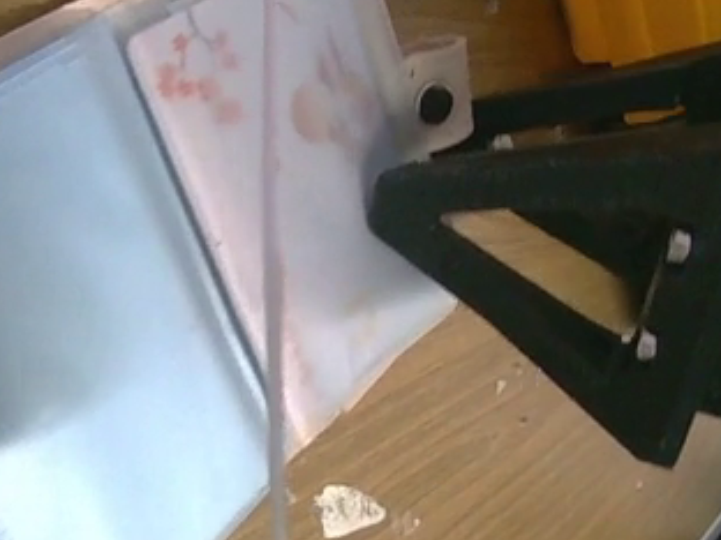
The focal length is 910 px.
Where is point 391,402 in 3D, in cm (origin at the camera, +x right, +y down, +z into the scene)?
(0.8, 3.4, 23.4)

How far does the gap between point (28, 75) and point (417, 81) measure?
100 mm

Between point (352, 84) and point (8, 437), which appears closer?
point (8, 437)

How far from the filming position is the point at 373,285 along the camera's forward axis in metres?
0.21

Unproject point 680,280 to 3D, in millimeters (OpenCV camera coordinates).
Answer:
(57, 2, 169)

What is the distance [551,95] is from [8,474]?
15.4 centimetres

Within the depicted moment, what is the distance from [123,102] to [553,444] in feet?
0.68

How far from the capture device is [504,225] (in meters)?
0.27

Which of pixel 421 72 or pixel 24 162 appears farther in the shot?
pixel 421 72

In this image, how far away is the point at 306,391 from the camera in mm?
200

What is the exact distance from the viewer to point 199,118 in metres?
0.17

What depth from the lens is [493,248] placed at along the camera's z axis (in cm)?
26.8

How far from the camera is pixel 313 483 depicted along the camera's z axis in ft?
0.69

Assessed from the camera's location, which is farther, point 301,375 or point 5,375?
point 301,375

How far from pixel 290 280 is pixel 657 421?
0.08 metres

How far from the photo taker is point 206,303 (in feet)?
0.58

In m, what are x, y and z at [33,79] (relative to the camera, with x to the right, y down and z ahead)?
(-0.054, -0.031, 0.147)

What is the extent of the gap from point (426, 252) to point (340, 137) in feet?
0.10

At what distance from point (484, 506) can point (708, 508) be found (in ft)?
0.74

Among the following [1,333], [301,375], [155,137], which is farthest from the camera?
[301,375]

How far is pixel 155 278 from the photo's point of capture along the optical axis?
0.17 m

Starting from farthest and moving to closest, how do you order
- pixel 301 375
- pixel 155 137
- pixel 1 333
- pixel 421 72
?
pixel 421 72 → pixel 301 375 → pixel 155 137 → pixel 1 333

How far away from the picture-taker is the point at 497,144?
9.31 inches
